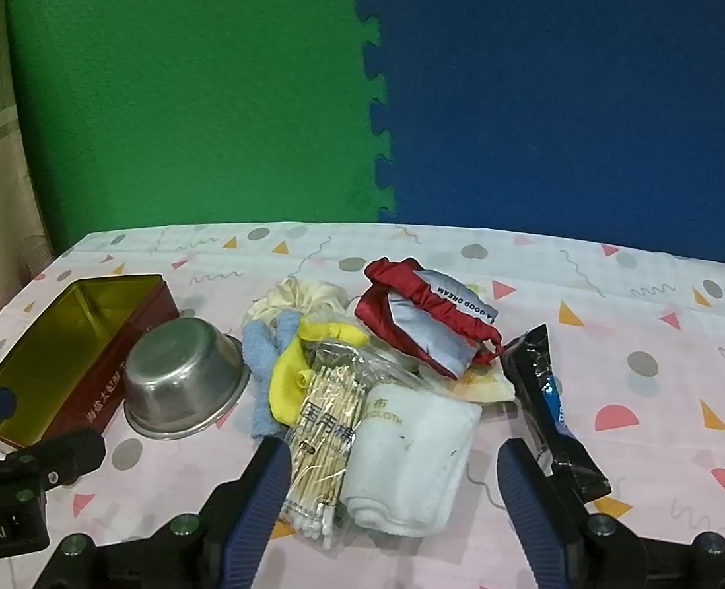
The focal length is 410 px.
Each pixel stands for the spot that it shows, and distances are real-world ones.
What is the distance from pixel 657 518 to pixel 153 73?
772 millimetres

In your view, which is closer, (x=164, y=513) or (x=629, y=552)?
(x=629, y=552)

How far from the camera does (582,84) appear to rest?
1.170ft

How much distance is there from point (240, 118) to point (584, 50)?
1.436 feet

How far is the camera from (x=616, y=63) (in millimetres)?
327

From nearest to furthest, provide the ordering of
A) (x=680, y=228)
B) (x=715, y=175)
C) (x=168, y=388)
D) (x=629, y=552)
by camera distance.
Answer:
(x=629, y=552)
(x=168, y=388)
(x=715, y=175)
(x=680, y=228)

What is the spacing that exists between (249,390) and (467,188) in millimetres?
344

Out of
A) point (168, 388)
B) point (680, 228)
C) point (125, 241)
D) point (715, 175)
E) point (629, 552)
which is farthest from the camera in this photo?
point (125, 241)

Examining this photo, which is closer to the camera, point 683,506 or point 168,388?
point 683,506

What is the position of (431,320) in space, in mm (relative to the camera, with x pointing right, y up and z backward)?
(46, -17, -271)

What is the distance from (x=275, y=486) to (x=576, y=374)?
27.3 cm

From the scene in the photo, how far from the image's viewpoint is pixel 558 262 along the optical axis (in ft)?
1.37

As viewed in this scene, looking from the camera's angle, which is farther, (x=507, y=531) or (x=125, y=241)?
(x=125, y=241)

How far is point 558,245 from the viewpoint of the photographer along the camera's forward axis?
0.45 m

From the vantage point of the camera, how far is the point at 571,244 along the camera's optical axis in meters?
0.44

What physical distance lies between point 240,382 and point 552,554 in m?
0.30

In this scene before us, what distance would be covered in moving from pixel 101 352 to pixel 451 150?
42.9 centimetres

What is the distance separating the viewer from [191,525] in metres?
0.07

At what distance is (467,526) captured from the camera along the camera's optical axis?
20.6 cm

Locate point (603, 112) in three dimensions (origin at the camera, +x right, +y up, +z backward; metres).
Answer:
(0.264, 0.214, -0.366)

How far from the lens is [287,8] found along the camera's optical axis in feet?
1.31

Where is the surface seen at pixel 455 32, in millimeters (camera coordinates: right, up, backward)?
(94, 290, -370)

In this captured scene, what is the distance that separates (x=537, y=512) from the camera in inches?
3.09
